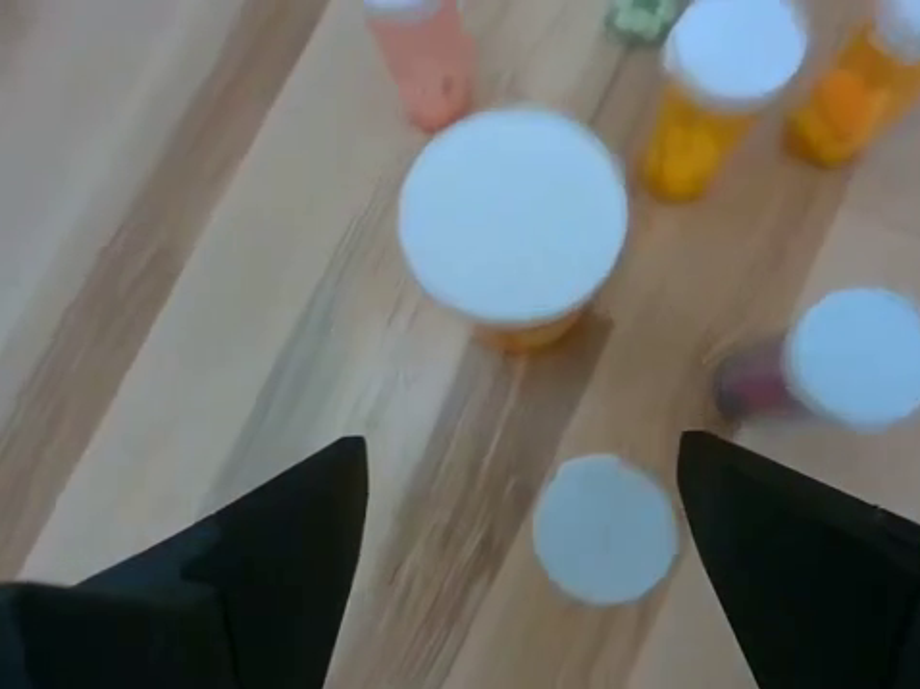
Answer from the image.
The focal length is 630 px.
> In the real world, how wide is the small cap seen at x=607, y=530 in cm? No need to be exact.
3
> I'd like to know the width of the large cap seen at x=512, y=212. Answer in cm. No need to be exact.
4
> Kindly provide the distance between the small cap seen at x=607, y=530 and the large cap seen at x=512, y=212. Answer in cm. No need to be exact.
6
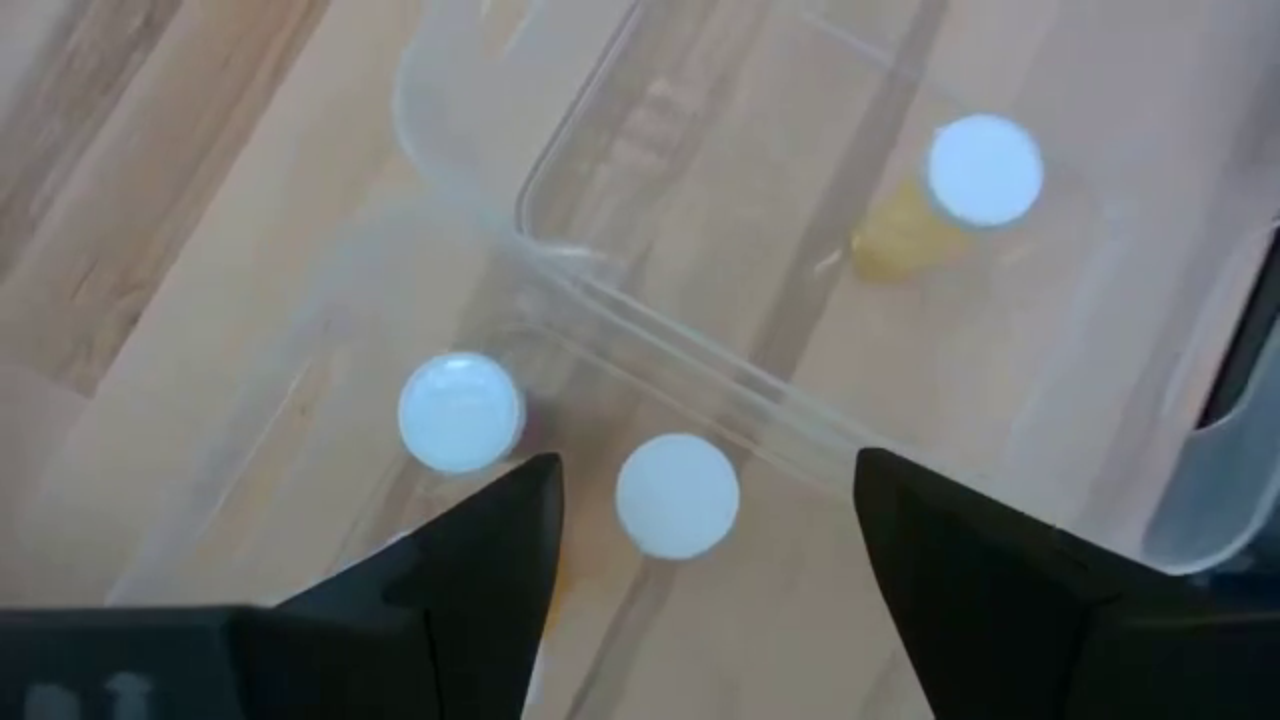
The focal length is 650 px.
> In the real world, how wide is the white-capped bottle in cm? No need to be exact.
3
